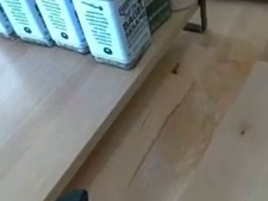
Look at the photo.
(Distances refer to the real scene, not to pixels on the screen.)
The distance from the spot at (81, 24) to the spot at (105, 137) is 4.0 inches.
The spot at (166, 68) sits 15.7 inches from the camera.
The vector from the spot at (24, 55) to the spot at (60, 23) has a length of 2.4 inches.
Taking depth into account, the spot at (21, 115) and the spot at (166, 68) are 6.0 inches apart.
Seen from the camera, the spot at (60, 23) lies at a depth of 13.7 inches.
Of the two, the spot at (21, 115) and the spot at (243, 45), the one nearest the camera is the spot at (21, 115).
